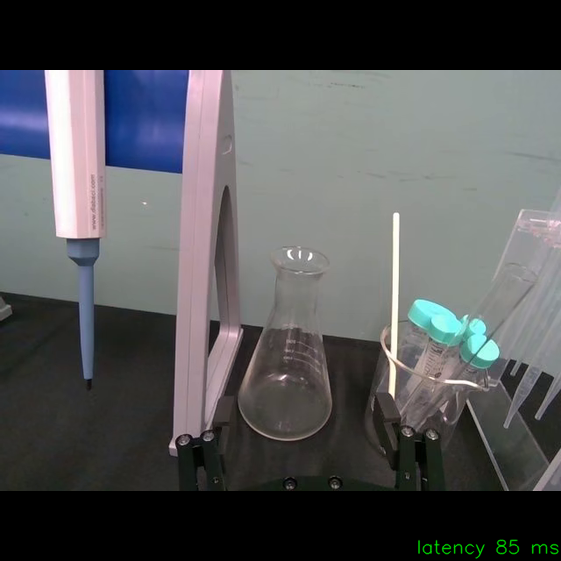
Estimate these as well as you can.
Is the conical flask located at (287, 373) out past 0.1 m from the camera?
yes

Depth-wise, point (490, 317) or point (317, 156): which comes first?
point (490, 317)

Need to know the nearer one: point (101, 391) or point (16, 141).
point (16, 141)

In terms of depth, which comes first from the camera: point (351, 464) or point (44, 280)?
point (351, 464)

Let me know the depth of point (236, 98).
0.550 m

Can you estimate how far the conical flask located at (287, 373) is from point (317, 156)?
0.423 m

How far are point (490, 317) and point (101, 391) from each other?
0.331 m

